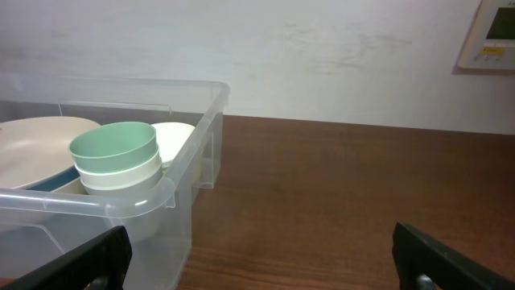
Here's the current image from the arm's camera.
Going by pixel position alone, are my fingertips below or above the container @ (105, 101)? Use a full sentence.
In the picture, the fingertips are below the container @ (105, 101).
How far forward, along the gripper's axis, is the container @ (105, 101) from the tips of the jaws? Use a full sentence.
Looking down the gripper's axis, the fingertips are behind the container @ (105, 101) by 33.9 cm.
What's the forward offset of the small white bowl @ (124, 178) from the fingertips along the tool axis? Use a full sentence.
The axial distance from the jaws to the small white bowl @ (124, 178) is 12.9 cm.
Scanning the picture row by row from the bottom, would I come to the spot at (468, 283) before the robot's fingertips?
Yes.
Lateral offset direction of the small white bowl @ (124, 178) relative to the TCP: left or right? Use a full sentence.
Horizontally, the small white bowl @ (124, 178) is offset from the gripper to the left.
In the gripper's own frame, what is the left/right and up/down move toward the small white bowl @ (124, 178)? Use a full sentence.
Aligning the claw with the small white bowl @ (124, 178) in gripper coordinates takes 12.0 cm to the left and 5.5 cm down.
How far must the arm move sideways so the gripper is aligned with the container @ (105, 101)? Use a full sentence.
The sideways correction needed to align the end effector with the container @ (105, 101) is 24.6 cm to the left.
